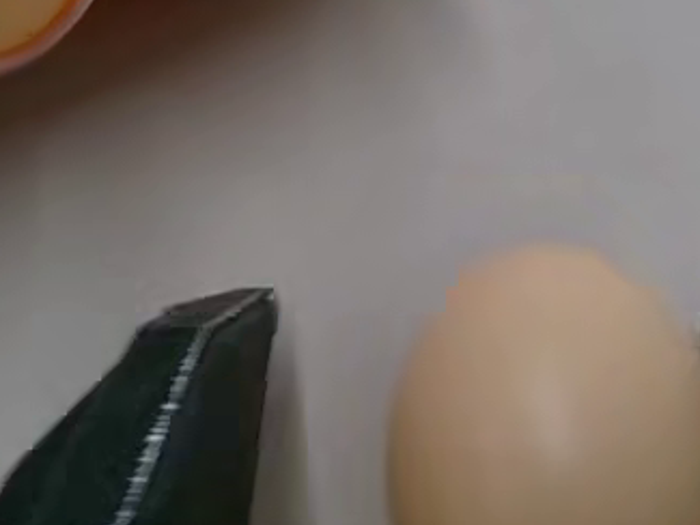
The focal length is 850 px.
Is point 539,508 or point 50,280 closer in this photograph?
point 539,508

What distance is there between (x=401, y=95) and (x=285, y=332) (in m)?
0.044

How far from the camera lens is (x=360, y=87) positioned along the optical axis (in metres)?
0.133

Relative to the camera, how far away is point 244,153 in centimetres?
12.5

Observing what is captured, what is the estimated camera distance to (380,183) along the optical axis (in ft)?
0.412

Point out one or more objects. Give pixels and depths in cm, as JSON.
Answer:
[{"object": "loose egg", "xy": [563, 463], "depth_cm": 7.5}]

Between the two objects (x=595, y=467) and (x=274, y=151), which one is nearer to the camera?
(x=595, y=467)

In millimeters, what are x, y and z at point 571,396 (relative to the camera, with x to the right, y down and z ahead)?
(21, 13, 78)

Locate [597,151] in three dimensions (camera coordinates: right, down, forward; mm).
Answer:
(40, -18, 134)

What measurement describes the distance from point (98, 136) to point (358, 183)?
37 mm

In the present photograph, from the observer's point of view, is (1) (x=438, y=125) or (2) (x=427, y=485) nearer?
(2) (x=427, y=485)

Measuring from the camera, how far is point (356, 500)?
0.335ft

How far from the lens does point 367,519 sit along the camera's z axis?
10.1 cm

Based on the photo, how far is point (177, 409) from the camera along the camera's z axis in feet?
0.225

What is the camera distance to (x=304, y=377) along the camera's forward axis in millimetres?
110

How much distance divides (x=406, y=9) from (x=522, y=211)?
0.041 m

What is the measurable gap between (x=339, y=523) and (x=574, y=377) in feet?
0.120

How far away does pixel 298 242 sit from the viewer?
4.69 inches
